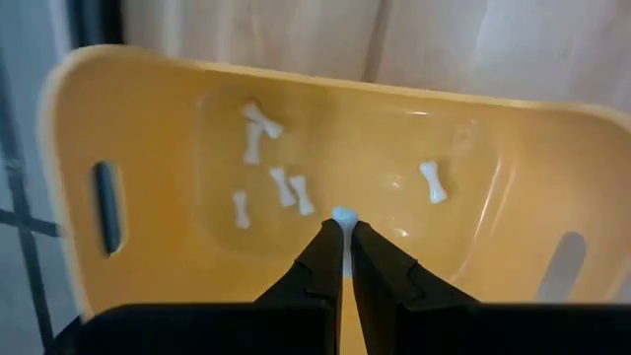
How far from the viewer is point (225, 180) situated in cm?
19.4

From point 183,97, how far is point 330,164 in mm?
87

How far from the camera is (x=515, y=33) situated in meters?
0.151

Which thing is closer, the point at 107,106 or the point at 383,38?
the point at 107,106

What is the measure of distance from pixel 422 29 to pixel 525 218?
0.397 feet

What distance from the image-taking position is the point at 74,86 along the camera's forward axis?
0.109 metres

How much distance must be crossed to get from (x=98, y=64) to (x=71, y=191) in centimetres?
5.4

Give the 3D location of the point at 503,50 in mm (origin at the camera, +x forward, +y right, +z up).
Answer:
(154, 90, 63)

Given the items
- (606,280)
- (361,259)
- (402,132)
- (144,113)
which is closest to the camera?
(361,259)

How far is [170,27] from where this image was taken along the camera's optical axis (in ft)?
0.563

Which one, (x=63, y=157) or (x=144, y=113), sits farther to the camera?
(x=144, y=113)

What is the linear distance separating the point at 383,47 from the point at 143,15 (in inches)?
5.11

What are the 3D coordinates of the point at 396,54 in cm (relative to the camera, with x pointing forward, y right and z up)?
(16.1, 4.0, 6.4)

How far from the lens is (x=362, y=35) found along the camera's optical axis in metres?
0.160

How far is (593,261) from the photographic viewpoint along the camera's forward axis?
0.379ft

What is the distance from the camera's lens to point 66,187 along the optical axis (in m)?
0.125

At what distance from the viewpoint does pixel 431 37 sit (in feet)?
0.513

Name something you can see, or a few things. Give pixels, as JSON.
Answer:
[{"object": "tiny white trinket", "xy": [342, 214]}]
